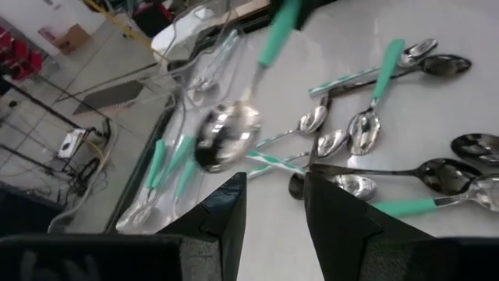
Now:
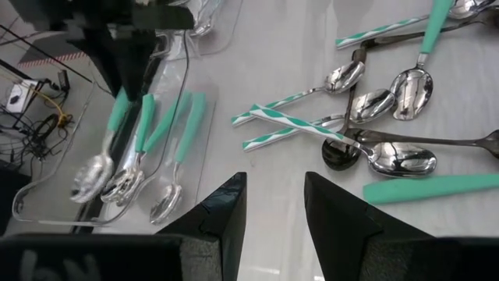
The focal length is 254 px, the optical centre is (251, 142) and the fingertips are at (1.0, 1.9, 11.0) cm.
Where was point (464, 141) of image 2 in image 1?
[403, 172]
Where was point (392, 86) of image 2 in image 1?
[350, 126]
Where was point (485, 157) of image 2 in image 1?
[418, 185]
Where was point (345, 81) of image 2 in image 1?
[312, 124]
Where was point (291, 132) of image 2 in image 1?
[267, 168]
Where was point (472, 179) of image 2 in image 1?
[407, 205]
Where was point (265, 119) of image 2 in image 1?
[246, 158]
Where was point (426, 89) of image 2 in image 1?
[377, 127]
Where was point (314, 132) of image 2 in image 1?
[283, 167]
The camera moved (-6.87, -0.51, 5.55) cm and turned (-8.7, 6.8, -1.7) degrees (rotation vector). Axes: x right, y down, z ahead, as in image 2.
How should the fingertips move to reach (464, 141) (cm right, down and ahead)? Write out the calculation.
In image 1: (403, 172)
Lens distortion: small
Corrected for the turn = (403, 172) rotated by (8.7, -6.8, 1.7) degrees = (363, 136)
Shift in x = 363 − 464 = -101 px
Pixels from centre = 363 − 251 = 112 px
Depth = (focal length × move right − pixels from centre × move ahead) / shift = (254 × (-6.87) − 112 × 5.55) / (-101) = (-1744.98 − 621.6) / (-101) = -2366.58 / (-101) = 23.4 cm
Right of the camera ≈ 20.0 cm
Down from the camera ≈ -0.1 cm
From the fingertips = (right, down, depth) − fingertips = (20.0, -0.1, 23.4) − (1.0, 1.9, 11.0) = (19.0, -2.0, 12.4) cm
Would closing now pinch that exact spot? no
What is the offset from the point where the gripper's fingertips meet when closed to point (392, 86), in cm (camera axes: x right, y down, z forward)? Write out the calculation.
In image 1: (350, 126)
Lens distortion: small
Corrected for the turn = (350, 126) rotated by (8.7, -6.8, 1.7) degrees = (319, 90)
Shift in x = 319 − 392 = -73 px
Pixels from centre = 319 − 251 = 68 px
Depth = (focal length × move right − pixels from centre × move ahead) / shift = (254 × (-6.87) − 68 × 5.55) / (-73) = (-1744.98 − 377.4) / (-73) = -2122.38 / (-73) = 29.1 cm
Right of the camera ≈ 16.4 cm
Down from the camera ≈ -6.5 cm
From the fingertips = (right, down, depth) − fingertips = (16.4, -6.5, 29.1) − (1.0, 1.9, 11.0) = (15.4, -8.4, 18.1) cm
Would closing now pinch that exact spot? no
